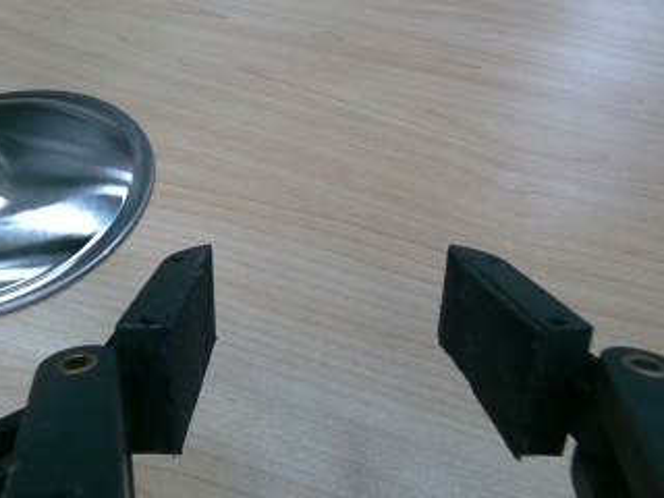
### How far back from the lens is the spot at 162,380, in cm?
Close to 6.9 centimetres.

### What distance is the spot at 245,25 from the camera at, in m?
Maybe 0.304 metres.

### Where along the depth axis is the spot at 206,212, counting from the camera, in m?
Its depth is about 0.207 metres.

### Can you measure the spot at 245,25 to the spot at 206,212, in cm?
It's about 16.7 centimetres.

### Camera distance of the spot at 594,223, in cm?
About 22.7 centimetres.

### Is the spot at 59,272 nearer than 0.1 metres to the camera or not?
no

